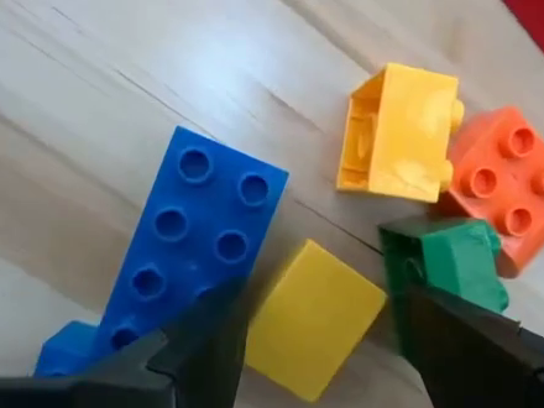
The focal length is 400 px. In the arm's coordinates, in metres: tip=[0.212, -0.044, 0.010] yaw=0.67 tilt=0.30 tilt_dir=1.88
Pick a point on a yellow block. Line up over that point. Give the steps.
Yellow block: pixel (310, 315)
Going straight down, the gripper lands at: (330, 290)
Error right in the picture ≈ -0.005 m
Error up in the picture ≈ -0.008 m
Picture right, in the arm's axes = (cos(yaw), sin(yaw)) = (cos(0.67), sin(0.67)) = (0.784, 0.621)
Picture up, in the arm's axes = (-sin(yaw), cos(yaw)) = (-0.621, 0.784)
Move = error right × picture right + error up × picture up = -0.005 × (0.784, 0.621) + (-0.008) × (-0.621, 0.784) = (0.001, -0.009) m
Goal = tip + move = (0.212, -0.044) + (0.001, -0.009) = (0.213, -0.053) m
Distance to move = √(0.001² + (-0.009)²) = 0.009 m
Already lined up (within 0.02 m)? 0.009 < 0.02, so yes
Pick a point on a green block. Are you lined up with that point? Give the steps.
Green block: pixel (453, 260)
Going straight down, the gripper lands at: (330, 290)
Error right in the picture ≈ 0.032 m
Error up in the picture ≈ 0.009 m
Picture right, in the arm's axes = (cos(yaw), sin(yaw)) = (cos(0.67), sin(0.67)) = (0.784, 0.621)
Picture up, in the arm's axes = (-sin(yaw), cos(yaw)) = (-0.621, 0.784)
Move = error right × picture right + error up × picture up = 0.032 × (0.784, 0.621) + 0.009 × (-0.621, 0.784) = (0.019, 0.027) m
Goal = tip + move = (0.212, -0.044) + (0.019, 0.027) = (0.231, -0.017) m
Distance to move = √(0.019² + 0.027²) = 0.033 m
Lined up (within 0.02 m)? 0.033 ≥ 0.02, so no
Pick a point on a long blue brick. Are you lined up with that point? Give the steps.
Long blue brick: pixel (181, 241)
Going straight down, the gripper lands at: (330, 290)
Error right in the picture ≈ -0.040 m
Error up in the picture ≈ 0.014 m
Picture right, in the arm's axes = (cos(yaw), sin(yaw)) = (cos(0.67), sin(0.67)) = (0.784, 0.621)
Picture up, in the arm's axes = (-sin(yaw), cos(yaw)) = (-0.621, 0.784)
Move = error right × picture right + error up × picture up = -0.040 × (0.784, 0.621) + 0.014 × (-0.621, 0.784) = (-0.040, -0.014) m
Goal = tip + move = (0.212, -0.044) + (-0.040, -0.014) = (0.172, -0.058) m
Distance to move = √((-0.040)² + (-0.014)²) = 0.042 m
Lined up (within 0.02 m)? 0.042 ≥ 0.02, so no
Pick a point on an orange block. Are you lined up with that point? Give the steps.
Orange block: pixel (508, 186)
Going straight down, the gripper lands at: (330, 290)
Error right in the picture ≈ 0.054 m
Error up in the picture ≈ 0.029 m
Picture right, in the arm's axes = (cos(yaw), sin(yaw)) = (cos(0.67), sin(0.67)) = (0.784, 0.621)
Picture up, in the arm's axes = (-sin(yaw), cos(yaw)) = (-0.621, 0.784)
Move = error right × picture right + error up × picture up = 0.054 × (0.784, 0.621) + 0.029 × (-0.621, 0.784) = (0.024, 0.056) m
Goal = tip + move = (0.212, -0.044) + (0.024, 0.056) = (0.236, 0.012) m
Distance to move = √(0.024² + 0.056²) = 0.061 m
Lined up (within 0.02 m)? 0.061 ≥ 0.02, so no
